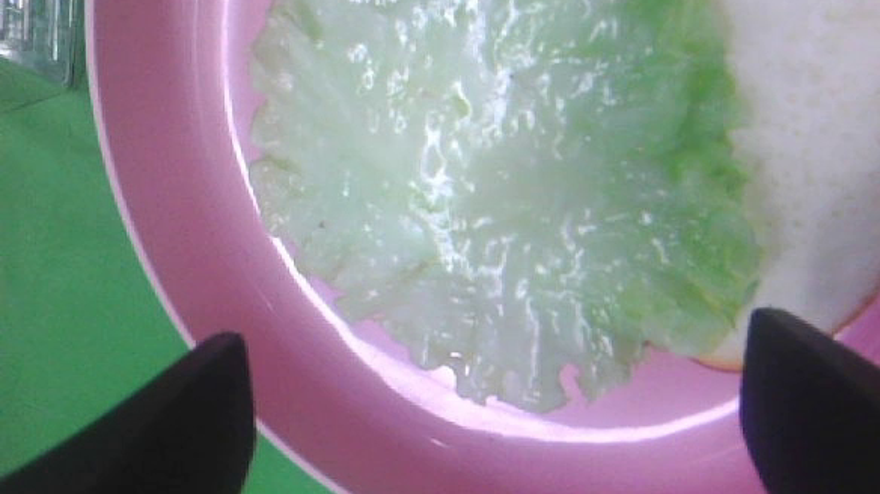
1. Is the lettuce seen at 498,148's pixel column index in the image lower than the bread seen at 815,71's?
yes
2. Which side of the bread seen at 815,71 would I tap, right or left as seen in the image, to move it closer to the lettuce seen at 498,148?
right
